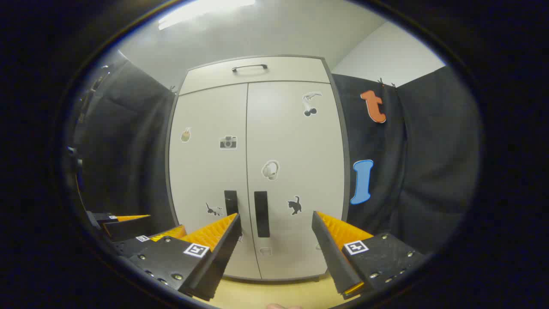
pixel (294, 178) depth from viewpoint (millimetres) ... 333
further back: pixel (365, 164) or pixel (279, 134) ... pixel (365, 164)
camera proximity pixel (354, 174) vs pixel (334, 62) ... pixel (354, 174)
pixel (287, 162) observed depth (millimetres) ... 337
camera-to-pixel (372, 196) distance (millimetres) ... 592
